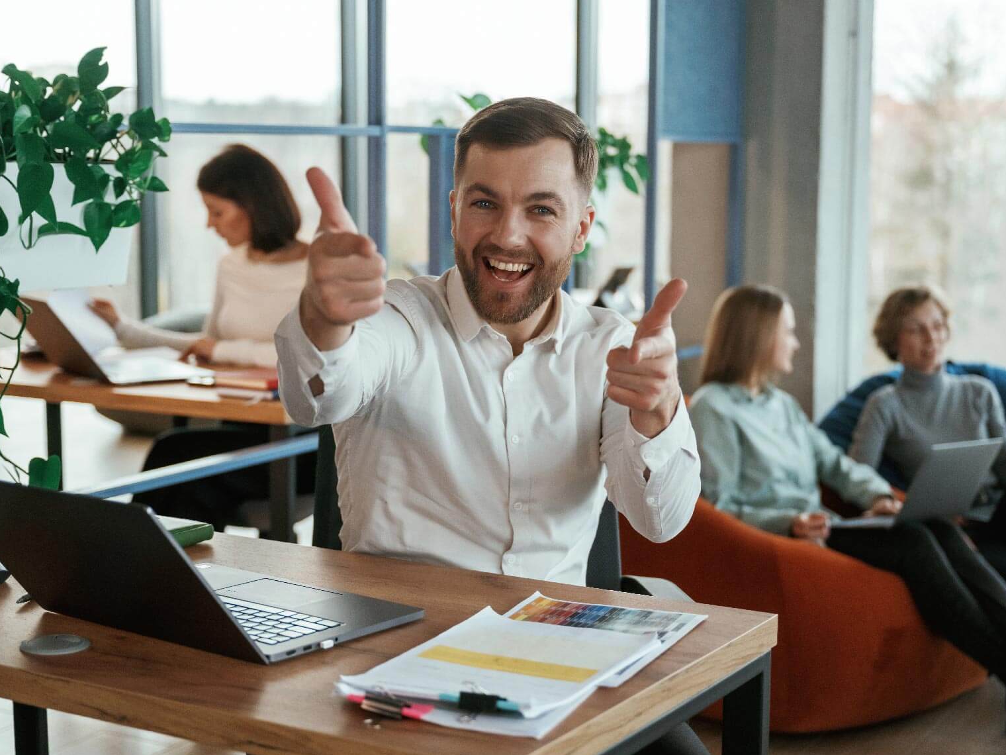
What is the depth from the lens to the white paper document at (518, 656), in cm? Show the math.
Edges: (340, 684), (655, 638)
True span across the view ≈ 30.7 cm
Span in pixels = √((655 - 340)² + (684 - 638)²) = 318 px
Focal length ≈ 1350 px
Distance = focal length × true span / span in pixels = 1350 × 30.7 / 318 = 130.3 cm
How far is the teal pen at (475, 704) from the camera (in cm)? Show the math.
Edges: (439, 700), (518, 704)
True span across the view ≈ 6.9 cm
Span in pixels = √((518 - 439)² + (704 - 700)²) = 79 px
Distance = focal length × true span / span in pixels = 1350 × 6.9 / 79 = 117.9 cm
